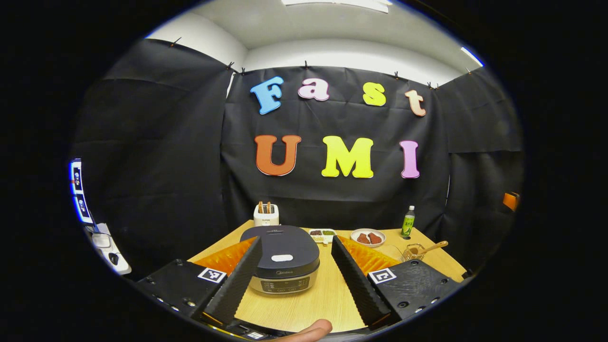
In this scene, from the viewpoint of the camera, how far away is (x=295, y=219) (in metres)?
0.966

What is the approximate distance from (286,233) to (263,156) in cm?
67.0

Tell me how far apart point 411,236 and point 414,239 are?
4.6 cm

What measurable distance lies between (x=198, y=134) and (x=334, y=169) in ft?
3.034

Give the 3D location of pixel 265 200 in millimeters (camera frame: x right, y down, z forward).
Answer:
(-255, 211, 974)

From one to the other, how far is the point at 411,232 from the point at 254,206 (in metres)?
1.062

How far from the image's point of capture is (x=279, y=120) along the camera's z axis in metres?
0.966

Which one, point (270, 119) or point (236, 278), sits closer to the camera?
point (236, 278)

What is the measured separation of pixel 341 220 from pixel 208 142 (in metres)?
1.072

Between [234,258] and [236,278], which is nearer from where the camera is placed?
[236,278]

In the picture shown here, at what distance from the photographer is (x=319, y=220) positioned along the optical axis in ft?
3.135

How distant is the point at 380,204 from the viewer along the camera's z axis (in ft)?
3.001

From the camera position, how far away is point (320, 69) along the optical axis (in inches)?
35.88

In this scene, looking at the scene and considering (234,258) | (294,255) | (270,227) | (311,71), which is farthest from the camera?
(311,71)

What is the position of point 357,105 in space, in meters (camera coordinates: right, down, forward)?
(0.381, -0.534, 0.915)

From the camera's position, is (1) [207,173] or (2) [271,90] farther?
(2) [271,90]

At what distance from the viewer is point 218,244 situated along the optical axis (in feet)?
1.811

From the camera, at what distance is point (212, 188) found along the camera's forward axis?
894 mm

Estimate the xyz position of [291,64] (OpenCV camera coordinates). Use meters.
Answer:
(-0.098, -0.998, 0.931)

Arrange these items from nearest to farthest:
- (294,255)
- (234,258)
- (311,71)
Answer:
1. (234,258)
2. (294,255)
3. (311,71)

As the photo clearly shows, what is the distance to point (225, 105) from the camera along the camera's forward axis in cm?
93.2

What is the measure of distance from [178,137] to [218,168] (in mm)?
383

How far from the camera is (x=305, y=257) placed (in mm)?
304
